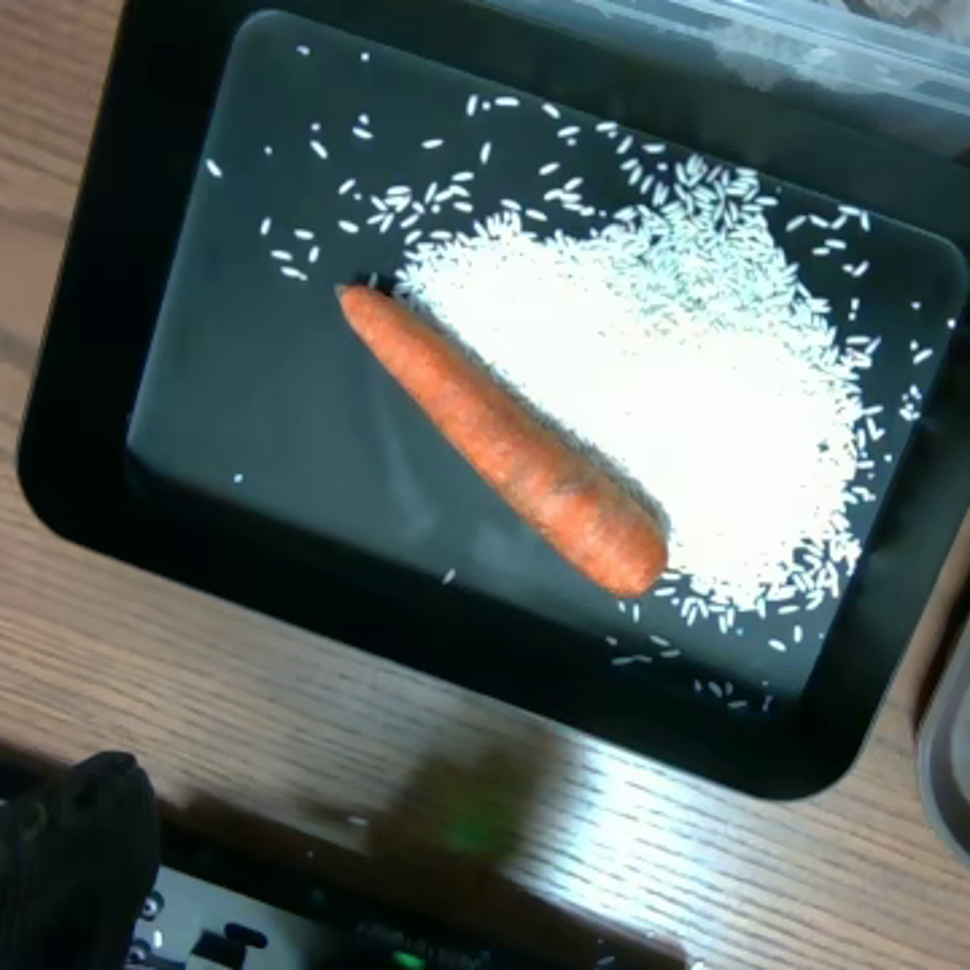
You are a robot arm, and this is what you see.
**Question:** If the carrot @ (559,489) marks the destination, how far should the black tray @ (216,475) travel left/right, up/down and forward/back as the camera sees it?
**Answer:** 11.9 cm right, 0.5 cm down and 3.5 cm back

**Question:** Looking at the gripper camera image, is the carrot wider than 3.6 cm?
**Answer:** no

